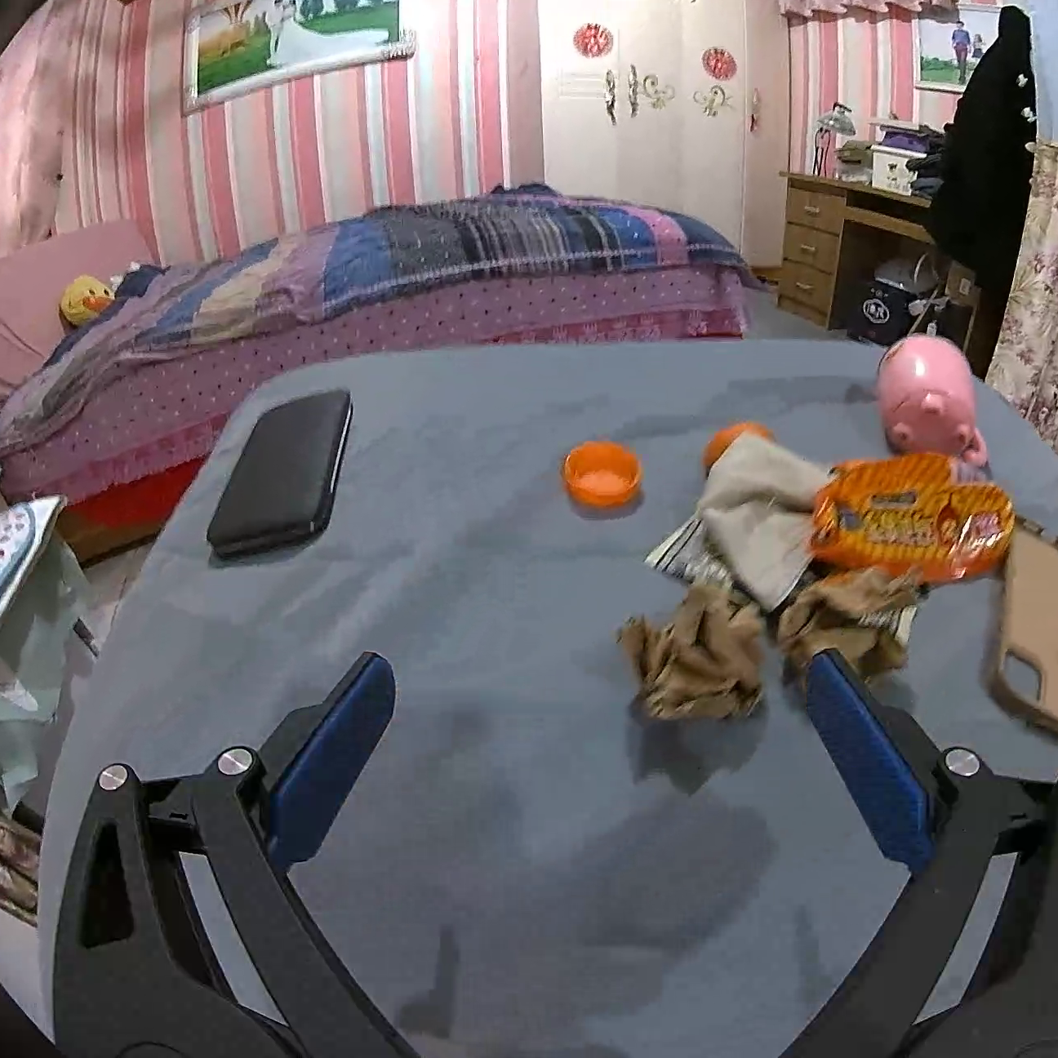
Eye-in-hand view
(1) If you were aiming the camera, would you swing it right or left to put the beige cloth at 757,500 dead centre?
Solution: right
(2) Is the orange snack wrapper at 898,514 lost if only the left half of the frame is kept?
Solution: yes
